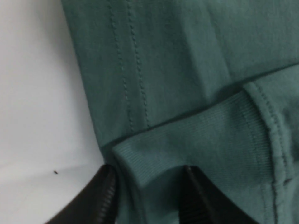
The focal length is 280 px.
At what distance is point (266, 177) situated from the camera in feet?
0.333

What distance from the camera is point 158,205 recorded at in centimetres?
10.8

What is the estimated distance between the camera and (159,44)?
0.100 meters

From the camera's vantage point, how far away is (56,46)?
0.337 feet

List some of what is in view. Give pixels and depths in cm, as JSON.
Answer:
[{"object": "ribbed cuff", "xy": [208, 137], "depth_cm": 10.3}]

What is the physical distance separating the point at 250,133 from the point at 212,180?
22 mm

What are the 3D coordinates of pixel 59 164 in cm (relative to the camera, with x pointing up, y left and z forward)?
(-2.2, 3.7, 11.5)

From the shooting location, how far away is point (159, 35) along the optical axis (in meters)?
0.099

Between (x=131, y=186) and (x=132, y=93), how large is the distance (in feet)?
0.114

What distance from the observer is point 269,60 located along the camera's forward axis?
10.3cm

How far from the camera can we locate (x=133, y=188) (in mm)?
104

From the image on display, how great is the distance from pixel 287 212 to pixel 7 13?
0.128 m

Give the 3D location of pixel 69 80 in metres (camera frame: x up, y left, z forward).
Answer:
(0.012, 0.030, 0.106)

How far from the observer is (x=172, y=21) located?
97mm
